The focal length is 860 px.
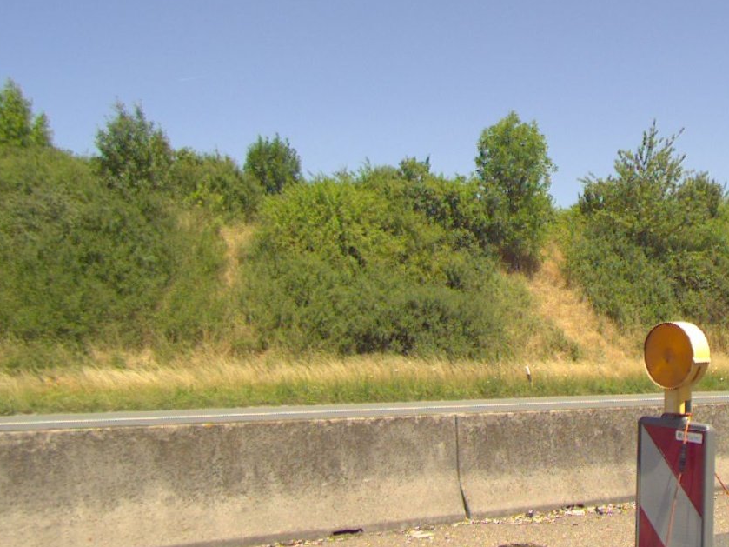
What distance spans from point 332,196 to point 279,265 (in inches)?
169

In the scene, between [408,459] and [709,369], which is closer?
[408,459]

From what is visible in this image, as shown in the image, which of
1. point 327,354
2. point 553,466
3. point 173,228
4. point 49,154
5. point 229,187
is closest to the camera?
point 553,466

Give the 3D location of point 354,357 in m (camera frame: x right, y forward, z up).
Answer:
(-0.25, 27.59, -2.59)

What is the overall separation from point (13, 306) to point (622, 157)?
91.9ft

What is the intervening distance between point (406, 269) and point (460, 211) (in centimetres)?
456

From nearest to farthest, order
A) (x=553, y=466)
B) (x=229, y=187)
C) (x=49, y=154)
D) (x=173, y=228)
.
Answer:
(x=553, y=466) < (x=173, y=228) < (x=49, y=154) < (x=229, y=187)

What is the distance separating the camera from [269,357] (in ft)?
87.2

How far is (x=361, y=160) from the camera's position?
36.7 metres

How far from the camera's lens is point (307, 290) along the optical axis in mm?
29274

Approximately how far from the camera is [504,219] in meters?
39.2

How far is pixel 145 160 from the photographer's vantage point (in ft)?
101

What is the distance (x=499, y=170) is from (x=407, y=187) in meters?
4.33

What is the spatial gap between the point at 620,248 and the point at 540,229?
463cm

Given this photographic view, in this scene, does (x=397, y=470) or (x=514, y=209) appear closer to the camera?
(x=397, y=470)

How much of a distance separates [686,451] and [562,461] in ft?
4.83

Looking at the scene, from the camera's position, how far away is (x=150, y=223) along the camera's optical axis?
30537 mm

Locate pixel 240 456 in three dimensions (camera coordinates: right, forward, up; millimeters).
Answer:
(-840, 6102, -1225)

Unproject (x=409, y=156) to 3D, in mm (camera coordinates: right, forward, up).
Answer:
(1972, 35979, 4613)

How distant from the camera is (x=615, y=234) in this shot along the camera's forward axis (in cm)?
3878

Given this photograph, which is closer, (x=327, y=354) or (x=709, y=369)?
(x=327, y=354)

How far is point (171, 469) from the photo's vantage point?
19.5 feet

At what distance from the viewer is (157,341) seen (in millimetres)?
26134
